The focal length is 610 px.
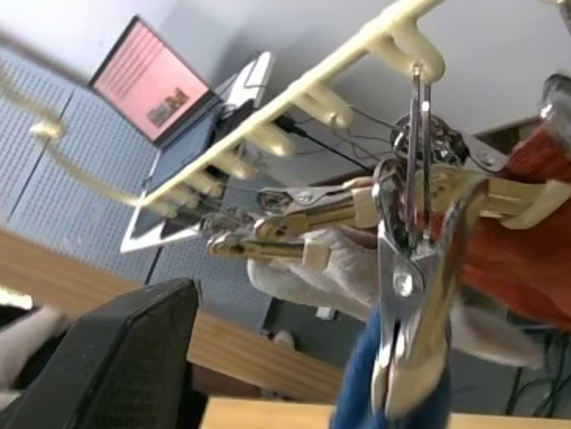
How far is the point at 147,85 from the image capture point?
1.389m

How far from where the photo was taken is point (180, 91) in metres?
1.338

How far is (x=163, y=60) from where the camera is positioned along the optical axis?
129.7cm

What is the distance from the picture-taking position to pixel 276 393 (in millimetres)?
632

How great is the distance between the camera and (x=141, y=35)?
127.8 cm

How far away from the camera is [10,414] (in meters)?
0.069

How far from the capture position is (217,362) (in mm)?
602

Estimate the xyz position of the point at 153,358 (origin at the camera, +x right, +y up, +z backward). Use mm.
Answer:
(-18, -20, -87)

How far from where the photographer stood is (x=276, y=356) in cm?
62.6

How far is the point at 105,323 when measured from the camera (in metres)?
0.083
